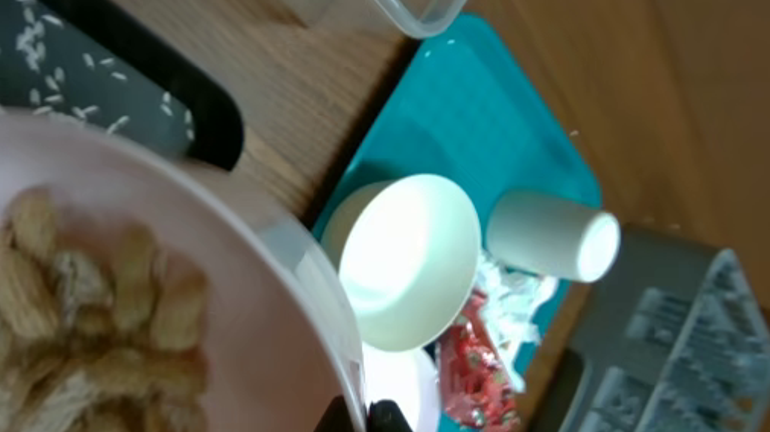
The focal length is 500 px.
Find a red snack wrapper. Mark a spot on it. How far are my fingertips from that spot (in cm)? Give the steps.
Where the fingertips would meet: pixel (358, 420), depth ~ 9.5 cm
Red snack wrapper: pixel (475, 387), depth ~ 38.0 cm
Forward = object depth - fingertip depth = 38.0 - 9.5 = 28.5 cm
Right of the fingertips ~ 8.7 cm
Down from the fingertips ~ 7.5 cm
Distance = sqrt(forward**2 + right**2 + down**2) = sqrt(28.5**2 + 8.7**2 + 7.5**2) = 30.7 cm
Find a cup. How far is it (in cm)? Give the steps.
Pixel: (553, 236)
Edges: (490, 218), (615, 256)
Apparent size = sqrt((615 - 490)**2 + (256 - 218)**2) = 131 px
Physical size ~ 10.2 cm
Depth = focal length * physical size / apparent size = 500 * 10.2 / 131 = 38.9 cm
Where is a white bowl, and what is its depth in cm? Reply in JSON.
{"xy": [400, 238], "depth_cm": 35.9}
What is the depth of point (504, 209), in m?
0.42
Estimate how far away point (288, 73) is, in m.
0.29
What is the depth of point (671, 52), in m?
0.55
